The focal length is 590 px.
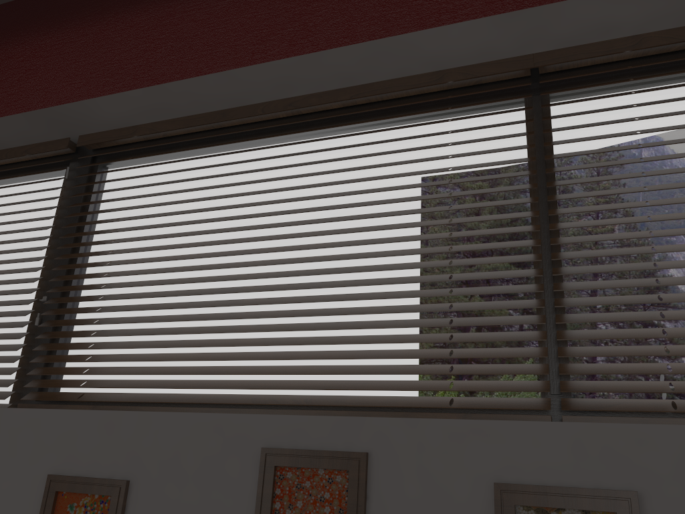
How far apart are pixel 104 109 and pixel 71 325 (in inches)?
25.7

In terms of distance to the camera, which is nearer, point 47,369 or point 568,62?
point 568,62

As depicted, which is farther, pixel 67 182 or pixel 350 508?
pixel 67 182

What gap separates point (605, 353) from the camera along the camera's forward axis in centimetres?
118

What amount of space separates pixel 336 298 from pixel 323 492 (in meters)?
0.52

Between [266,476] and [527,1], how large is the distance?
3.74 ft

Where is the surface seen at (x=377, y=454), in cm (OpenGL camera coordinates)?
(6, -33, -100)

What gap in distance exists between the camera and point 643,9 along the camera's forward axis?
131 centimetres

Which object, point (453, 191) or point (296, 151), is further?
point (296, 151)

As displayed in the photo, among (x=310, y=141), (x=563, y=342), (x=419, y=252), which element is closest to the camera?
(x=563, y=342)

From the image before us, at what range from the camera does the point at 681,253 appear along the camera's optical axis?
49.5 inches

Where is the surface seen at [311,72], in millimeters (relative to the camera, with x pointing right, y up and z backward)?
(-83, 490, -1577)

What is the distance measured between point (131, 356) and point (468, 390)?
91cm

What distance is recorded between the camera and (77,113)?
183 centimetres

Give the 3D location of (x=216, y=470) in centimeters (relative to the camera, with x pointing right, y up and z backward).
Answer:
(-23, -39, -110)

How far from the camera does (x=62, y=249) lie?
6.14ft

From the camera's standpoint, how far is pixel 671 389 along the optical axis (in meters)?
1.18

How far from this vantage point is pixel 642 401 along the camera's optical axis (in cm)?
115

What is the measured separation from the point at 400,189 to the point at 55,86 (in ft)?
3.77

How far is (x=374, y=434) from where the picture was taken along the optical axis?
1.02 meters

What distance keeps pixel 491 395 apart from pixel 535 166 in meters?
0.55

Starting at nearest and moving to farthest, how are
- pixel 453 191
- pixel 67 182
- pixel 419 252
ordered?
pixel 419 252, pixel 453 191, pixel 67 182

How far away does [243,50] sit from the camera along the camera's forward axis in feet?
5.23
